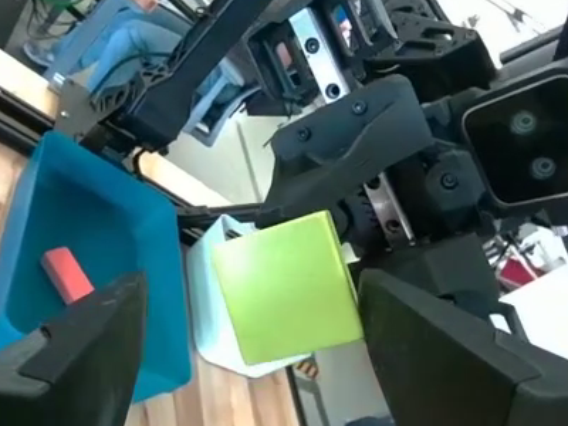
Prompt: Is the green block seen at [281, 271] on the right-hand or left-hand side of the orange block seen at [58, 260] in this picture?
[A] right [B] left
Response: [A] right

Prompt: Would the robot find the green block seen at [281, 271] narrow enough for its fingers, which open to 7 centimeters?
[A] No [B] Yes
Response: [B] Yes

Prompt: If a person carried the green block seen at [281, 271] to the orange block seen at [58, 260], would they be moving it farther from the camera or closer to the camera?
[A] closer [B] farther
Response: [B] farther

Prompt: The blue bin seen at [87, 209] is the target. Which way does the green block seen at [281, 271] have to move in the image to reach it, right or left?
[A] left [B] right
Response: [A] left

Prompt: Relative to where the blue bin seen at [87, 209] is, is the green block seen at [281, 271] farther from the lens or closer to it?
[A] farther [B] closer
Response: [B] closer

